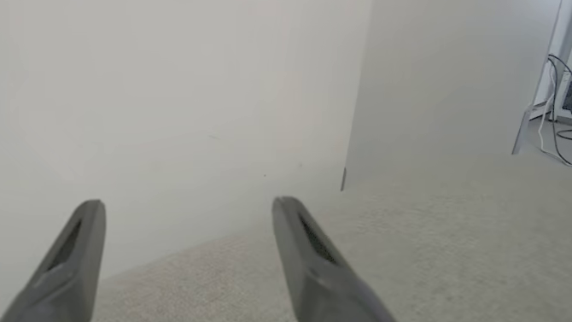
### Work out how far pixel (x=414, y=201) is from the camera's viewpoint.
About 37.5 centimeters

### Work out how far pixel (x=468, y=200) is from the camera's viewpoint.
About 38.7 centimeters

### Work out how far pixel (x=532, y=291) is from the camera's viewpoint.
About 26.7 centimeters

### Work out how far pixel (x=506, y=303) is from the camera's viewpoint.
About 25.3 centimeters

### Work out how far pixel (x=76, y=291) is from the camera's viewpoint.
About 7.5 centimeters

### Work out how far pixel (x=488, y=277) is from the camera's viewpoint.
About 27.6 centimeters

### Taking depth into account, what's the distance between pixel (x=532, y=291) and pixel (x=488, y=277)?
About 2.1 centimeters

